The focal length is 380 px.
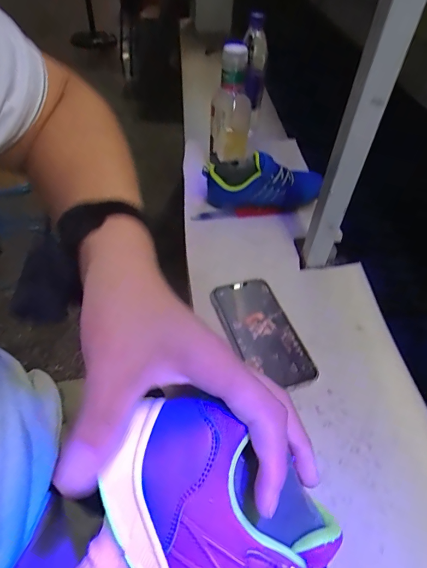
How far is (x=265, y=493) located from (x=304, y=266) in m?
0.41

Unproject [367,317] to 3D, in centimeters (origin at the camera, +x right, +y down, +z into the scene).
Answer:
(20.5, 4.5, 50.5)

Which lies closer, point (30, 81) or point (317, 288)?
point (30, 81)

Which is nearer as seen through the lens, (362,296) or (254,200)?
(362,296)

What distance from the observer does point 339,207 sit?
0.50 meters

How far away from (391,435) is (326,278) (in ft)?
0.76

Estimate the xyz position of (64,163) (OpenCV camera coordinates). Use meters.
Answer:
(-0.123, -0.100, 0.315)

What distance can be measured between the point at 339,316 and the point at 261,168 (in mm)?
269

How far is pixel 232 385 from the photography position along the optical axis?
0.655 ft

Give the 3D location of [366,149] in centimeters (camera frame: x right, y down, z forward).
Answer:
(17.6, -15.5, 43.8)

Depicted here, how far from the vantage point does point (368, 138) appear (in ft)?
1.40

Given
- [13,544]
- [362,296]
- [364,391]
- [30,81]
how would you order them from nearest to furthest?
[30,81] < [13,544] < [364,391] < [362,296]

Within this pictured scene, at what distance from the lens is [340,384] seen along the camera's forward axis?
440 mm

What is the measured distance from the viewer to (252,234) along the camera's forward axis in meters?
0.62

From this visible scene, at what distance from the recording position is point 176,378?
20.2 cm

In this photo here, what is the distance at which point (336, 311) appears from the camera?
51.8cm

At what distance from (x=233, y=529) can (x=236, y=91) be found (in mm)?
653

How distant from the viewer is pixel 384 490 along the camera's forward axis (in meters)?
0.36

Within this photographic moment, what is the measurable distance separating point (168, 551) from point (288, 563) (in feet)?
0.21

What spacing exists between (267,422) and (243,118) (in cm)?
65.6

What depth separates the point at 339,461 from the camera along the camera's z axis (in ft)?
1.24

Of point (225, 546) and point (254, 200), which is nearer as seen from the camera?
point (225, 546)

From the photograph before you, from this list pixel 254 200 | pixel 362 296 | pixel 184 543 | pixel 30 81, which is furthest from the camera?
pixel 254 200
